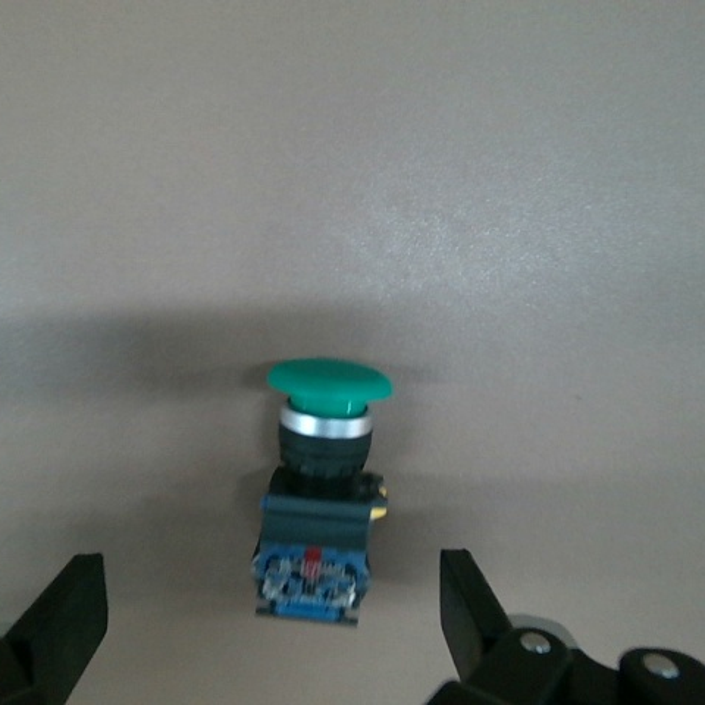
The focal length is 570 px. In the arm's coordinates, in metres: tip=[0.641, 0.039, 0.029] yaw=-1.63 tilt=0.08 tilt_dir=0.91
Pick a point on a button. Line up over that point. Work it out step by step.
Button: at (322, 483)
Where the gripper would land: (276, 547)
Offset right in the picture ≈ 0.014 m
Offset up in the picture ≈ 0.019 m
Picture right, in the arm's axes = (cos(yaw), sin(yaw)) = (cos(-1.63), sin(-1.63)) = (-0.059, -0.998)
Picture up, in the arm's axes = (-sin(yaw), cos(yaw)) = (0.998, -0.059)
Move = offset right · picture right + offset up · picture up = 0.014 · (-0.059, -0.998) + 0.019 · (0.998, -0.059) = (0.018, -0.015) m
Target = tip + move = (0.641, 0.039) + (0.018, -0.015) = (0.659, 0.024) m
Distance to move = √(0.018² + (-0.015)²) = 0.023 m
Already lined up (within 0.02 m)? 0.023 ≥ 0.02, so no
